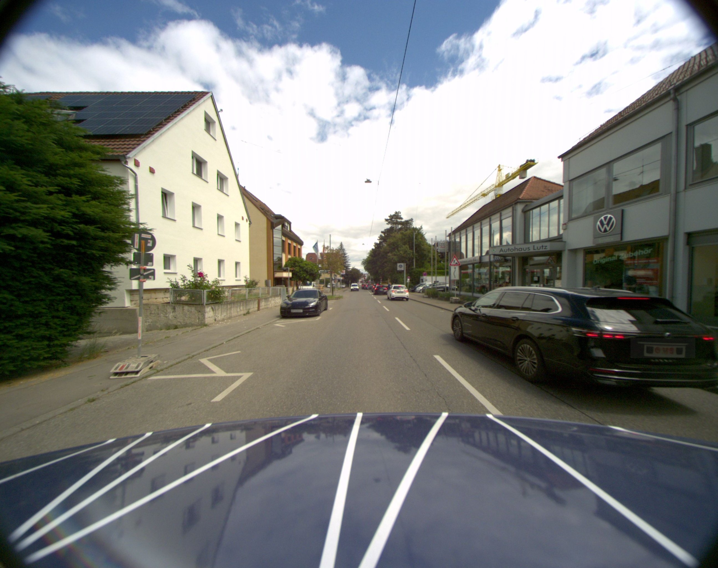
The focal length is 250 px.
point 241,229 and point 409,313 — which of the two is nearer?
point 409,313

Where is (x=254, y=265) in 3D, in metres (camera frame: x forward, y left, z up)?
(24.88, 10.43, 2.06)

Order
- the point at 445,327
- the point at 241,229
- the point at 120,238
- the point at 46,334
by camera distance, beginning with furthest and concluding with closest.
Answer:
the point at 241,229
the point at 445,327
the point at 120,238
the point at 46,334

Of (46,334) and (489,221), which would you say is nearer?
(46,334)

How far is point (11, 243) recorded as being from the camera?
344 cm

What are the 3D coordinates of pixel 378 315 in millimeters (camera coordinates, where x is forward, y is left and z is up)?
(11696, -853, -1338)

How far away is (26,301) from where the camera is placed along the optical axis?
159 inches

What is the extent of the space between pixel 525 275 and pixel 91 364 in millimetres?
19461

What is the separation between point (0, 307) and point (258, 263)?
21.9 m

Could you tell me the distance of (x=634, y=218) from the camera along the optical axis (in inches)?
358

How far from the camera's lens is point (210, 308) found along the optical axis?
10.2 m

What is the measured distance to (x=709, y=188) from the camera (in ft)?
23.4

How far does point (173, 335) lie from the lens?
8.94 metres

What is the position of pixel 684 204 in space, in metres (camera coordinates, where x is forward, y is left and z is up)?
(7.68, -9.86, 2.51)

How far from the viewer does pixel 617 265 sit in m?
24.8

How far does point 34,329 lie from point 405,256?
4943cm

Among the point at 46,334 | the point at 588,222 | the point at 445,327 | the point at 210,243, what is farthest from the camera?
the point at 210,243

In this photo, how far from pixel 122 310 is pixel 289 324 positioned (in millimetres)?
6105

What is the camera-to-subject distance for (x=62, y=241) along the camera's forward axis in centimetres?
405

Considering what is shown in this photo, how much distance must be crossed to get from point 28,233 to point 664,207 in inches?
612

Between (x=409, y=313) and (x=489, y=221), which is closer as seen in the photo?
(x=409, y=313)

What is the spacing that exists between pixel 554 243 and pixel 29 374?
17.3 meters

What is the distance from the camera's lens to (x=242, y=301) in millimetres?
12948
